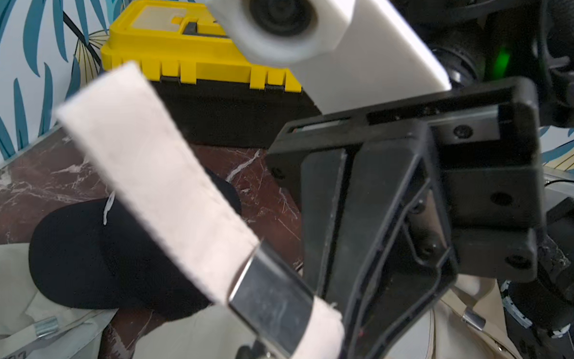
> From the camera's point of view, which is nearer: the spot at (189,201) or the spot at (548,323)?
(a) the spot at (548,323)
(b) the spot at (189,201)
b
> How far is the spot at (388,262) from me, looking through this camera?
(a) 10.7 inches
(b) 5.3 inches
b
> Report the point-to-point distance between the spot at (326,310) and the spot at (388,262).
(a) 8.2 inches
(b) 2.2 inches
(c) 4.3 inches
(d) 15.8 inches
b
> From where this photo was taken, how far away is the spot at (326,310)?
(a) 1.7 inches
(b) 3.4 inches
b
